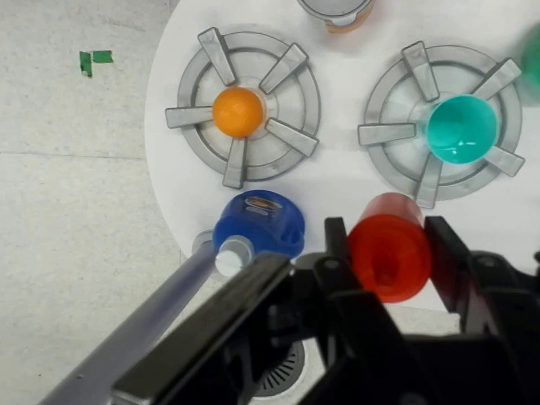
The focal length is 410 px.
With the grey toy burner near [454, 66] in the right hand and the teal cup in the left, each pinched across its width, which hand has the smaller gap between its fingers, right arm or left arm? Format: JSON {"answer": "left arm"}
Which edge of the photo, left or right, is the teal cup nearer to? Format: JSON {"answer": "right"}
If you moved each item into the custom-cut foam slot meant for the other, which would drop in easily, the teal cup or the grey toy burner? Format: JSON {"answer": "the teal cup"}
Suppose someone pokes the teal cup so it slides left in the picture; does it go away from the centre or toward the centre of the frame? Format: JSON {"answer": "toward the centre"}
